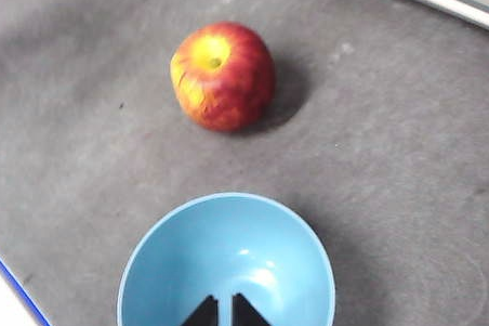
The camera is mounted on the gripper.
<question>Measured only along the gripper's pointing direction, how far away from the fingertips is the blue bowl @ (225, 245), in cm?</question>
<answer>The blue bowl @ (225, 245) is 17.7 cm ahead.</answer>
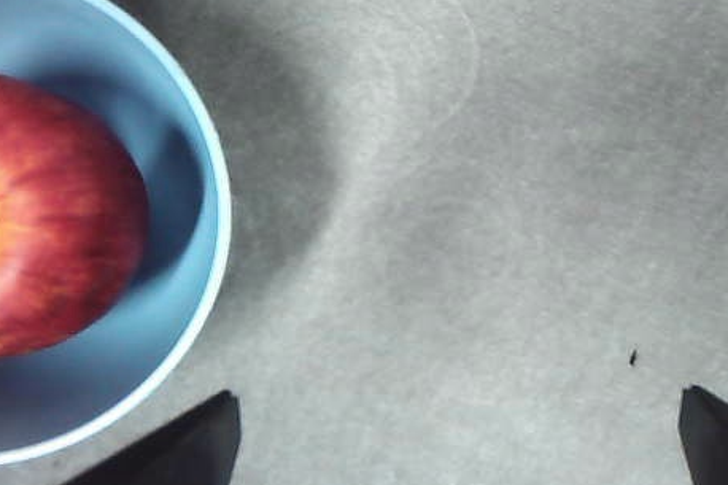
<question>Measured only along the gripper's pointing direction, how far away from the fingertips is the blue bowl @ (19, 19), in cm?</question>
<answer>The blue bowl @ (19, 19) is 9.8 cm ahead.</answer>
